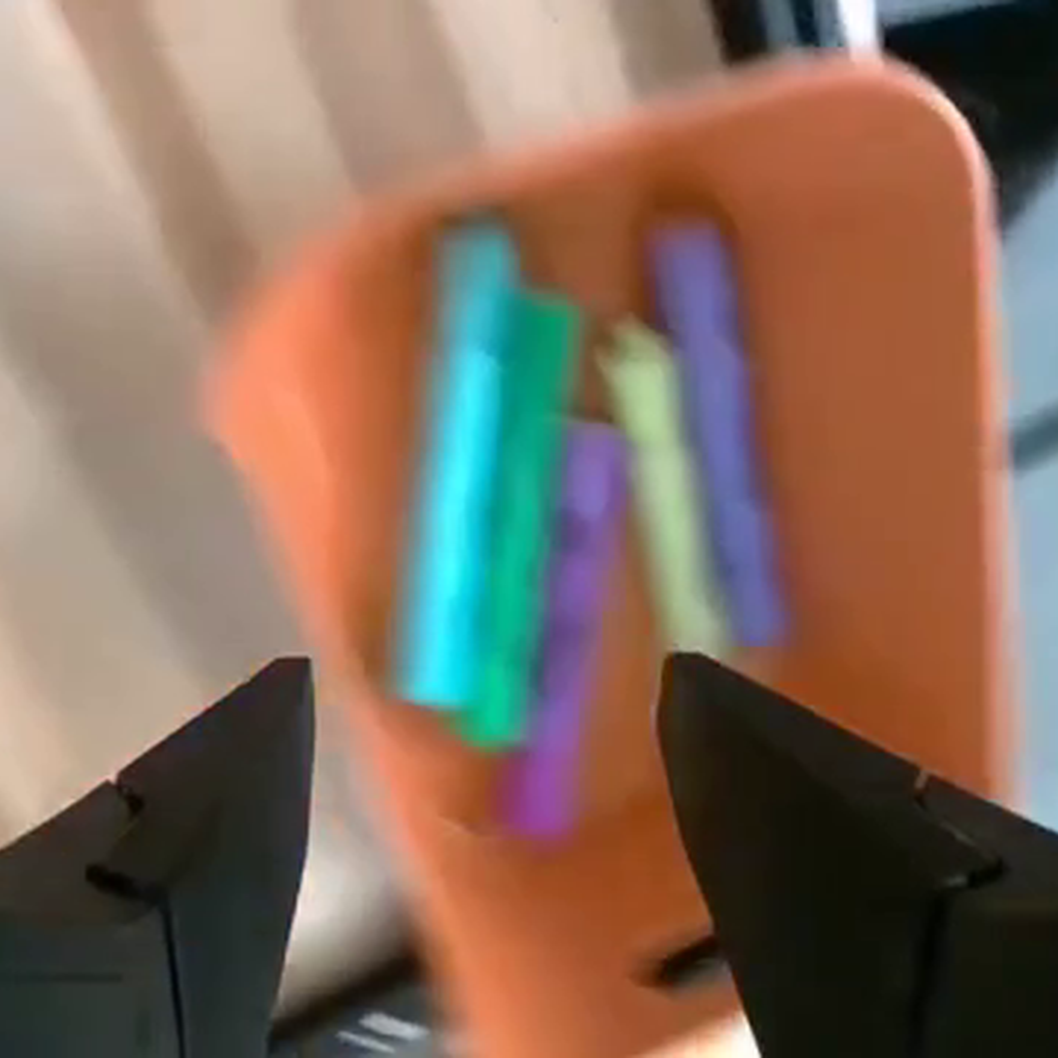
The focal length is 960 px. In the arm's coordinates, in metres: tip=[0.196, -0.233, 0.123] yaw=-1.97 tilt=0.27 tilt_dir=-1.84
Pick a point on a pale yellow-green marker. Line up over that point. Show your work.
Pale yellow-green marker: at (636, 365)
Spot straight below the gripper: (305, 434)
Offset right in the picture ≈ 0.079 m
Offset up in the picture ≈ 0.016 m
Picture right, in the arm's axes = (cos(yaw), sin(yaw)) = (cos(-1.97), sin(-1.97)) = (-0.389, -0.921)
Picture up, in the arm's axes = (-sin(yaw), cos(yaw)) = (0.921, -0.389)
Move = offset right × picture right + offset up × picture up = 0.079 × (-0.389, -0.921) + 0.016 × (0.921, -0.389) = (-0.016, -0.079) m
New position = tip + move = (0.196, -0.233) + (-0.016, -0.079) = (0.180, -0.312) m
Length of the move = √((-0.016)² + (-0.079)²) = 0.081 m
Lined up to begin with (within 0.02 m)? 0.081 ≥ 0.02, so no
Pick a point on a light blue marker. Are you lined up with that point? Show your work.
Light blue marker: at (439, 650)
Spot straight below the gripper: (305, 434)
Offset right in the picture ≈ 0.028 m
Offset up in the picture ≈ -0.052 m
Picture right, in the arm's axes = (cos(yaw), sin(yaw)) = (cos(-1.97), sin(-1.97)) = (-0.389, -0.921)
Picture up, in the arm's axes = (-sin(yaw), cos(yaw)) = (0.921, -0.389)
Move = offset right × picture right + offset up × picture up = 0.028 × (-0.389, -0.921) + (-0.052) × (0.921, -0.389) = (-0.059, -0.006) m
New position = tip + move = (0.196, -0.233) + (-0.059, -0.006) = (0.137, -0.239) m
Length of the move = √((-0.059)² + (-0.006)²) = 0.059 m
Lined up (within 0.02 m)? 0.059 ≥ 0.02, so no
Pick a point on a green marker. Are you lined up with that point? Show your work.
Green marker: at (545, 333)
Spot straight below the gripper: (305, 434)
Offset right in the picture ≈ 0.055 m
Offset up in the picture ≈ 0.024 m
Picture right, in the arm's axes = (cos(yaw), sin(yaw)) = (cos(-1.97), sin(-1.97)) = (-0.389, -0.921)
Picture up, in the arm's axes = (-sin(yaw), cos(yaw)) = (0.921, -0.389)
Move = offset right × picture right + offset up × picture up = 0.055 × (-0.389, -0.921) + 0.024 × (0.921, -0.389) = (0.001, -0.060) m
New position = tip + move = (0.196, -0.233) + (0.001, -0.060) = (0.197, -0.293) m
Length of the move = √(0.001² + (-0.060)²) = 0.060 m
Lined up (within 0.02 m)? 0.060 ≥ 0.02, so no
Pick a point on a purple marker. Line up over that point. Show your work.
Purple marker: at (545, 783)
Spot straight below the gripper: (305, 434)
Offset right in the picture ≈ 0.064 m
Offset up in the picture ≈ -0.102 m
Picture right, in the arm's axes = (cos(yaw), sin(yaw)) = (cos(-1.97), sin(-1.97)) = (-0.389, -0.921)
Picture up, in the arm's axes = (-sin(yaw), cos(yaw)) = (0.921, -0.389)
Move = offset right × picture right + offset up × picture up = 0.064 × (-0.389, -0.921) + (-0.102) × (0.921, -0.389) = (-0.119, -0.019) m
New position = tip + move = (0.196, -0.233) + (-0.119, -0.019) = (0.077, -0.252) m
Length of the move = √((-0.119)² + (-0.019)²) = 0.121 m
Lined up to begin with (within 0.02 m)? 0.121 ≥ 0.02, so no
